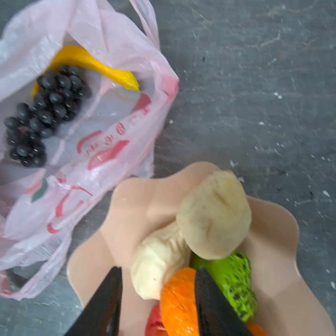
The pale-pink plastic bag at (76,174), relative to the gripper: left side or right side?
Confirmed: left.
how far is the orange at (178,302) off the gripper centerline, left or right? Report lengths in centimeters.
Roughly 1.8 cm right for the orange at (178,302).
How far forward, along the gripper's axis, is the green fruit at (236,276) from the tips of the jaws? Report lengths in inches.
Something like 2.1 in.
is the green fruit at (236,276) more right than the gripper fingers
Yes
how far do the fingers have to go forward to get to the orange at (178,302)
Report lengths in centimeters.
Approximately 3.0 cm.
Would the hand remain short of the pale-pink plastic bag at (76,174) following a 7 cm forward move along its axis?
Yes
